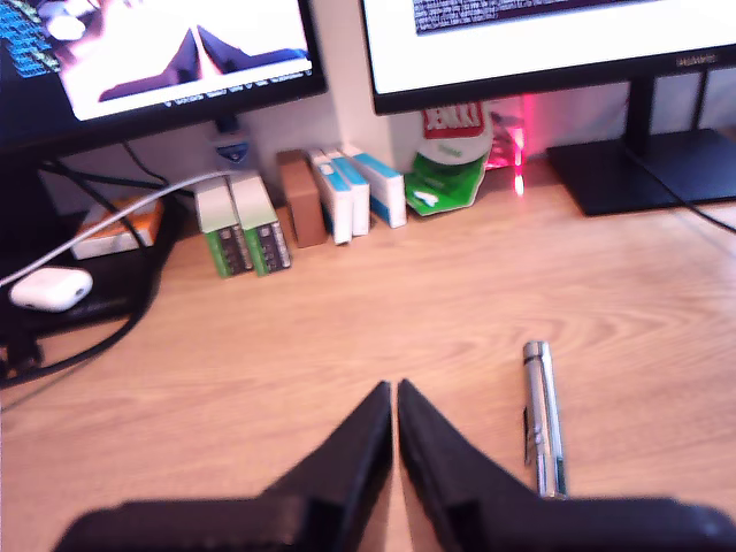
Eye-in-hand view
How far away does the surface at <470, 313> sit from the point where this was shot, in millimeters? I'd estimate 381 mm.
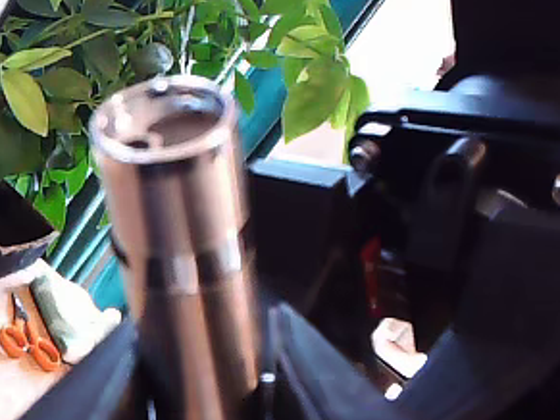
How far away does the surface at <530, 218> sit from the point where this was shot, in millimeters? I'd estimate 164 mm.
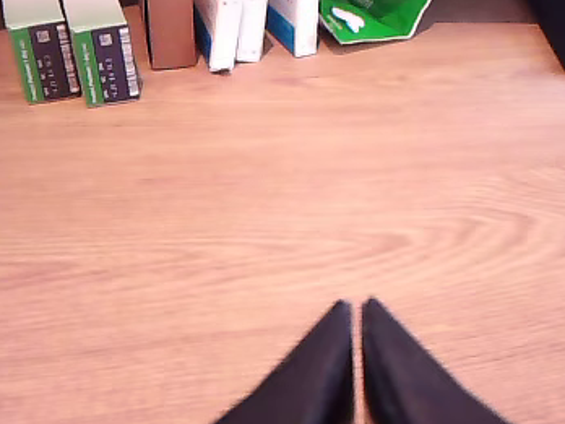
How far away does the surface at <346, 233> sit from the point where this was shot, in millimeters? I'd estimate 345 mm.
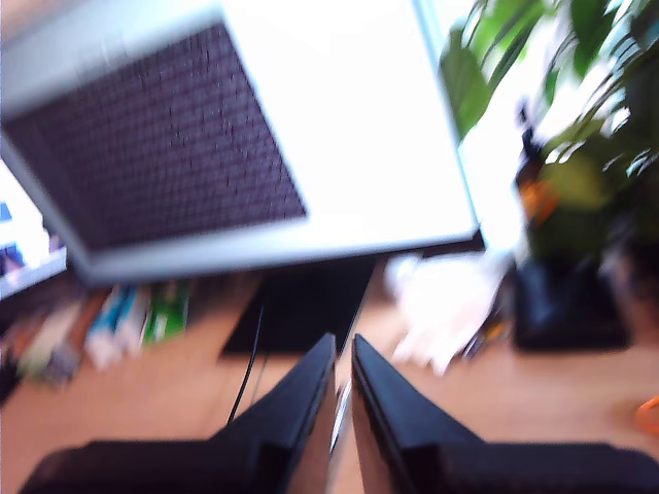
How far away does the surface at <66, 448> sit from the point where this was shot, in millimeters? I'd estimate 592 mm.
